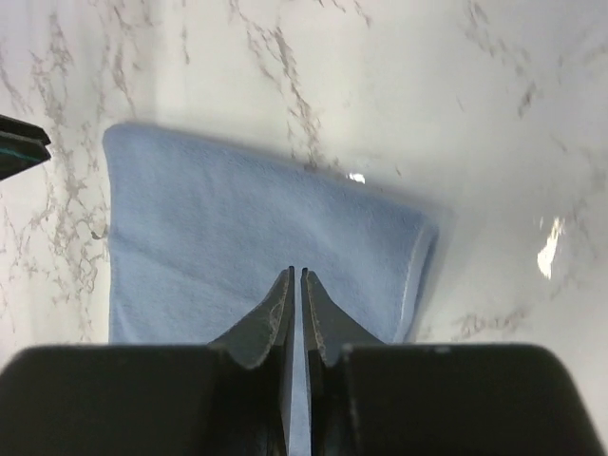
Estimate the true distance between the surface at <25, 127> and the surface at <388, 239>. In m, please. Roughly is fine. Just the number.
0.24
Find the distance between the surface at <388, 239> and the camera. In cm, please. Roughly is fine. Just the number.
20
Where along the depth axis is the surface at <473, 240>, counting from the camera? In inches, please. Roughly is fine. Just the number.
7
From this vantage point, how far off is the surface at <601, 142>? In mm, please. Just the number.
151
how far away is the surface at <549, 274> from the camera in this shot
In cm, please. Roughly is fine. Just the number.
17
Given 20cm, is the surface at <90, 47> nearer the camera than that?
nope
